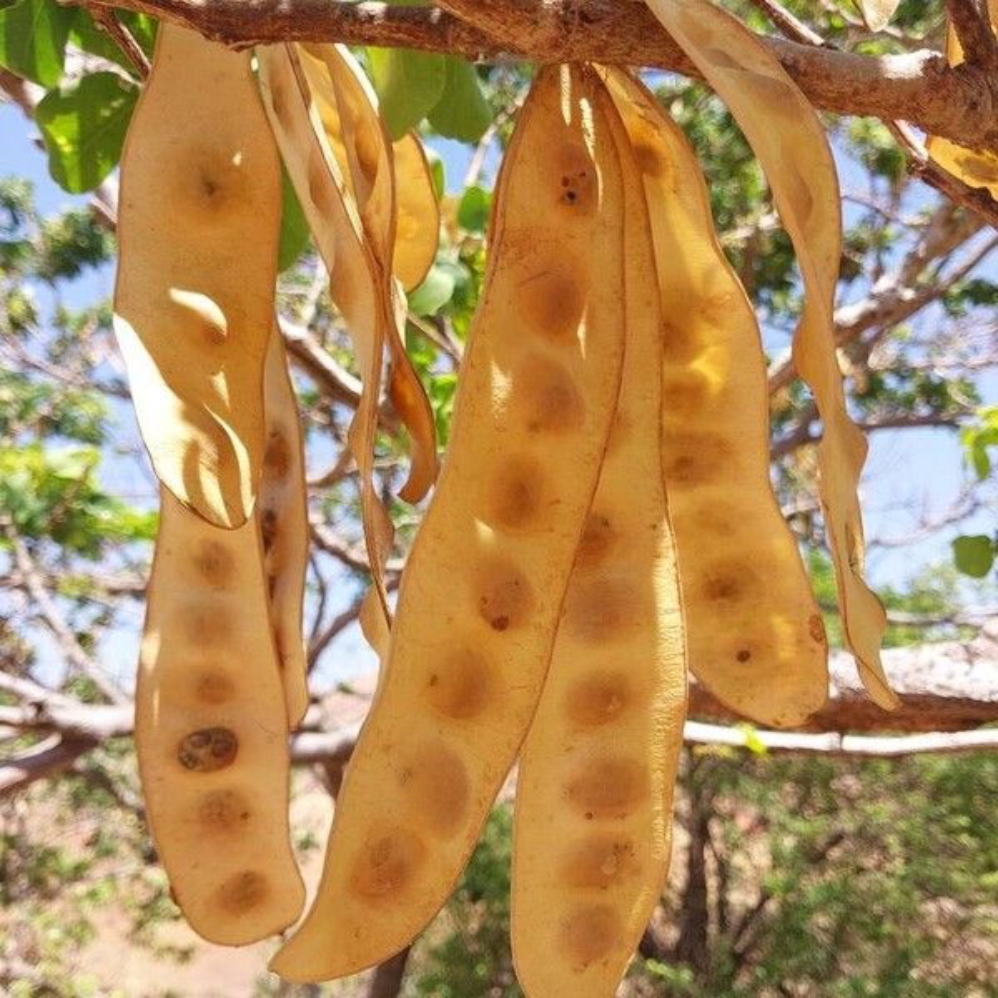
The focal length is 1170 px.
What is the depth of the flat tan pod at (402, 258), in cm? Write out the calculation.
Edges: (325, 45), (428, 488)
True span ≈ 10.1 cm
Span in the image = √((428 - 325)² + (488 - 45)²) = 455 px
Distance = focal length · true span / span in the image = 1170 · 10.1 / 455 = 26.0 cm
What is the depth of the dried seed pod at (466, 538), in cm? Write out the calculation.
Edges: (586, 74), (329, 979)
True span ≈ 17.8 cm
Span in the image = √((586 - 329)² + (979 - 74)²) = 941 px
Distance = focal length · true span / span in the image = 1170 · 17.8 / 941 = 22.1 cm
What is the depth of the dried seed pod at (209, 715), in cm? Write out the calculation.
Edges: (175, 499), (218, 945)
True span ≈ 10.4 cm
Span in the image = √((218 - 175)² + (945 - 499)²) = 448 px
Distance = focal length · true span / span in the image = 1170 · 10.4 / 448 = 27.2 cm
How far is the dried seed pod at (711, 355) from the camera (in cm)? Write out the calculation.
Edges: (665, 110), (760, 722)
True span ≈ 14.0 cm
Span in the image = √((760 - 665)² + (722 - 110)²) = 619 px
Distance = focal length · true span / span in the image = 1170 · 14.0 / 619 = 26.5 cm
